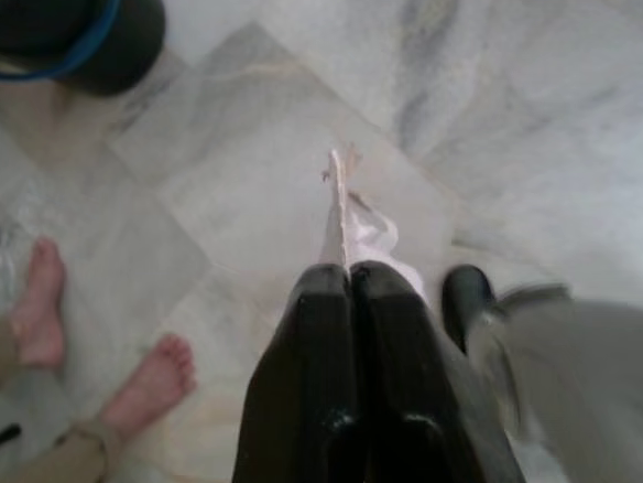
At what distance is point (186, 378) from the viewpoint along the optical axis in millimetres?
712

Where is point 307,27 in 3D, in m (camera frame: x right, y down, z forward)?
(-0.022, -0.335, 0.697)

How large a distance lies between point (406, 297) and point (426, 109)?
24.28 inches

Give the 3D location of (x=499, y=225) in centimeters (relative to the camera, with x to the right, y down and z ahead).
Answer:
(24.1, -2.2, 61.0)

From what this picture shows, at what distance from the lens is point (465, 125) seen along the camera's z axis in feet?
2.061

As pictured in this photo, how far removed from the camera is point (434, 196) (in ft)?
2.072

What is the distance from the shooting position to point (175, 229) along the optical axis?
0.739 meters

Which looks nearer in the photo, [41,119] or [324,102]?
[324,102]

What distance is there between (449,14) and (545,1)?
126 mm

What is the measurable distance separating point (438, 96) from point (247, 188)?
317 mm

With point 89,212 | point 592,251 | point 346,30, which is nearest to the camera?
point 592,251

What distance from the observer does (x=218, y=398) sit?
70.1 centimetres

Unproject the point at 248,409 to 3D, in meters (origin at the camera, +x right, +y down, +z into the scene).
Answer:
(-0.011, 0.025, 0.065)

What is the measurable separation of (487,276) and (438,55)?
1.051ft

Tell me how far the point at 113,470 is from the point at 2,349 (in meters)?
0.246

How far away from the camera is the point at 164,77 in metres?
0.769

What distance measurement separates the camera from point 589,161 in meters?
0.588

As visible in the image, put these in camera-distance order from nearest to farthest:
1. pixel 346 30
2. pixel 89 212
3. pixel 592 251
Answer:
pixel 592 251
pixel 346 30
pixel 89 212

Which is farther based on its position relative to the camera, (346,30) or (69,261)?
(69,261)

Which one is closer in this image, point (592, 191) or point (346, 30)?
point (592, 191)

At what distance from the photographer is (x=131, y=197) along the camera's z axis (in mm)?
773

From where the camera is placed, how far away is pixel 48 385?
80.4 cm

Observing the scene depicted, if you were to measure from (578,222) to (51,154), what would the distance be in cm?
89.0
